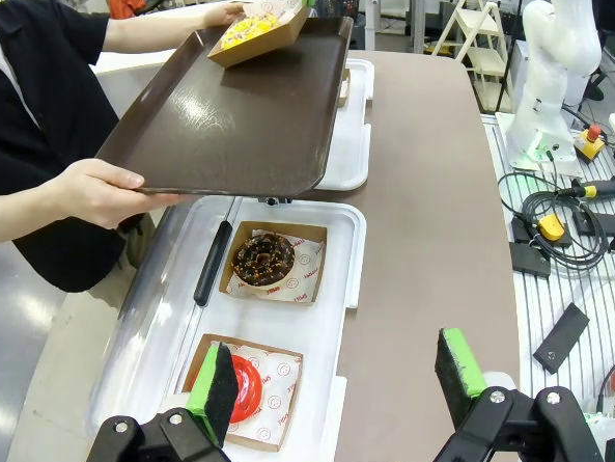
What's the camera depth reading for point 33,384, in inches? 51.3 inches.
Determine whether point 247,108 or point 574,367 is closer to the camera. Point 247,108.
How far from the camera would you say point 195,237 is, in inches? 24.0 inches.
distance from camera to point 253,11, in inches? 20.8 inches.
